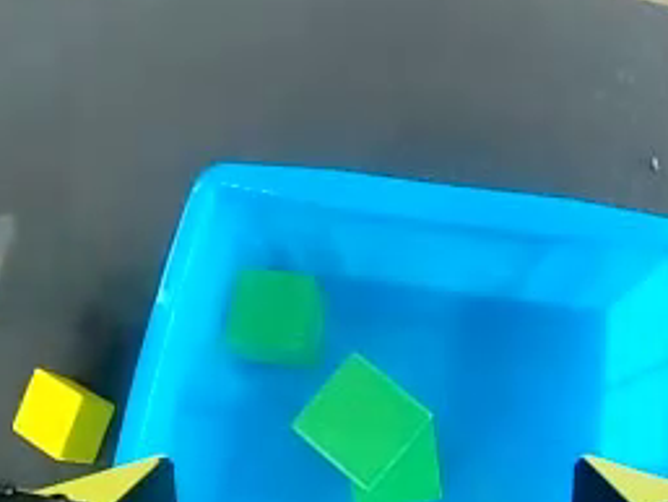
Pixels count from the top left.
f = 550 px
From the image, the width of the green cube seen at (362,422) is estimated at 3 centimetres.
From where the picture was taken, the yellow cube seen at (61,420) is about 19 centimetres away.
